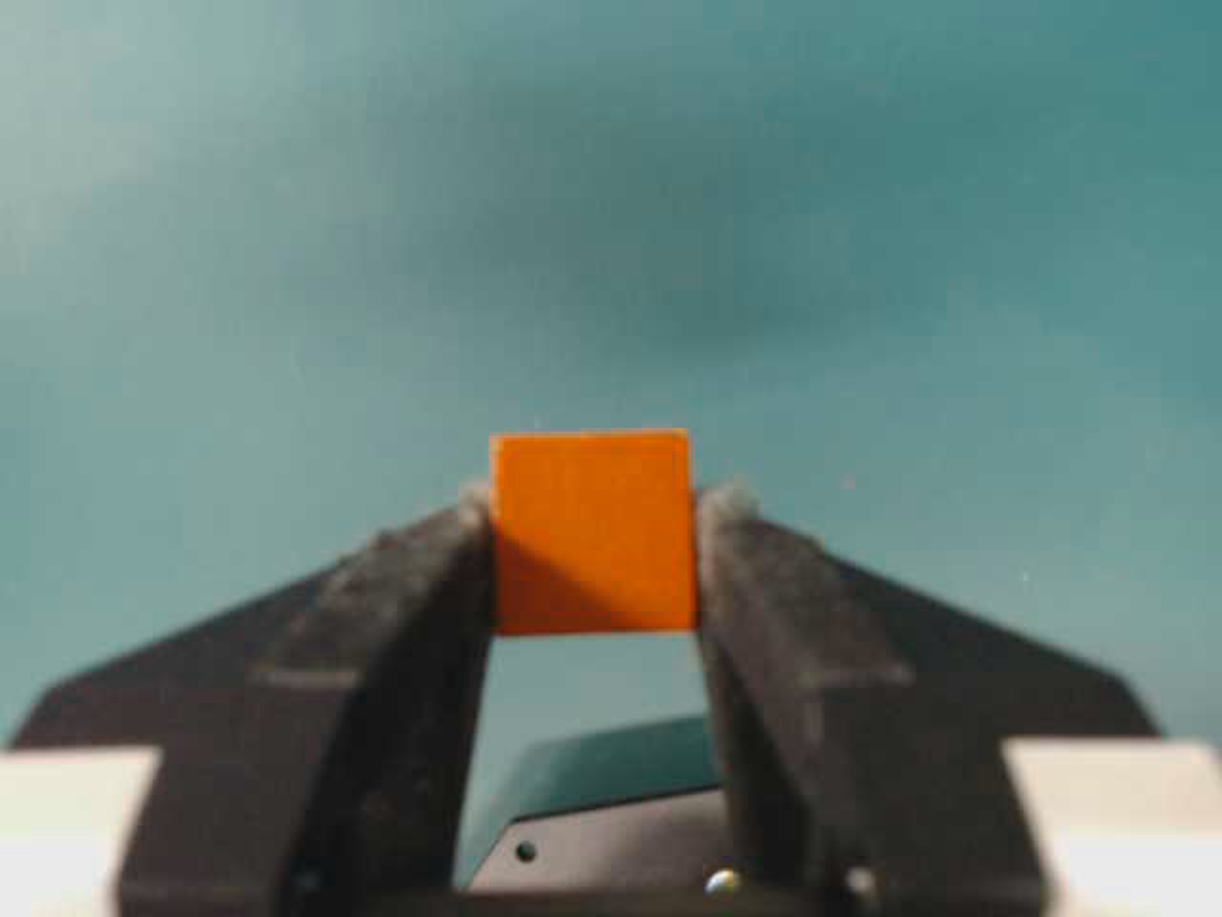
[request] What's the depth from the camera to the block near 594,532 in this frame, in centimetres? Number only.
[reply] 14.6
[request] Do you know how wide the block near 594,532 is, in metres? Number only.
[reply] 0.023
